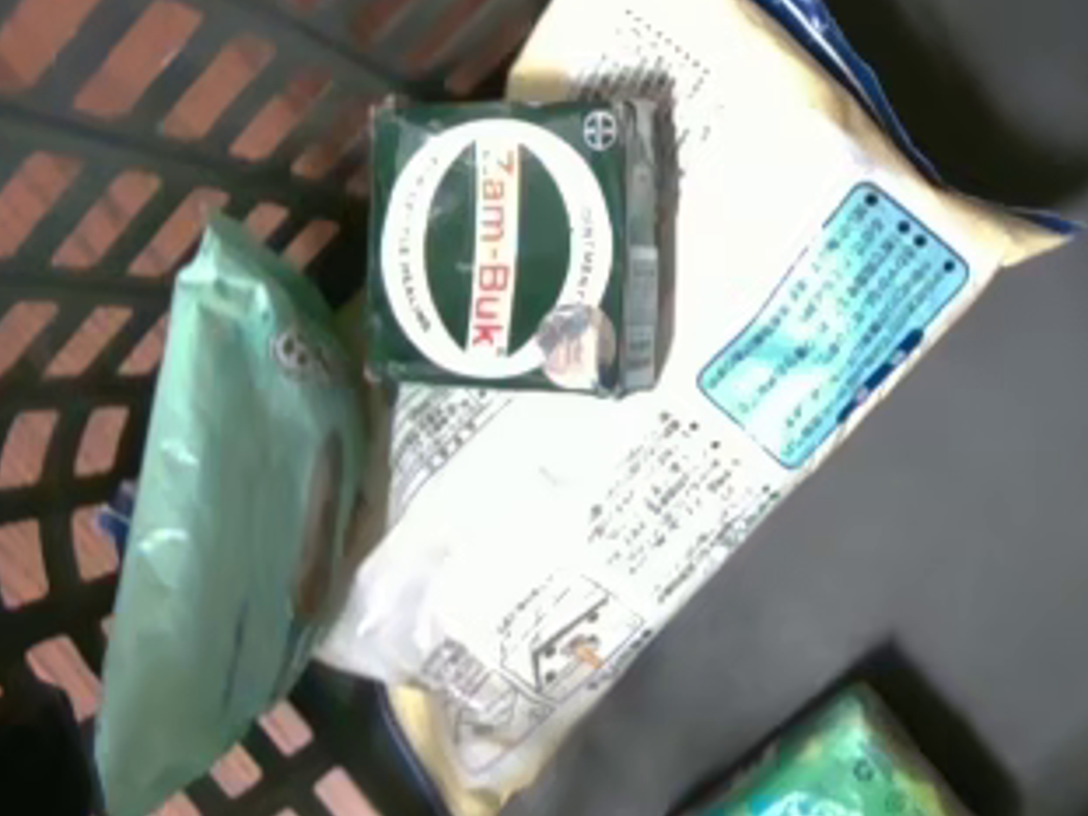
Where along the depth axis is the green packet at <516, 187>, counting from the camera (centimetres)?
24.7 centimetres or so.

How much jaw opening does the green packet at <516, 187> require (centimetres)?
It measures about 6.5 centimetres.

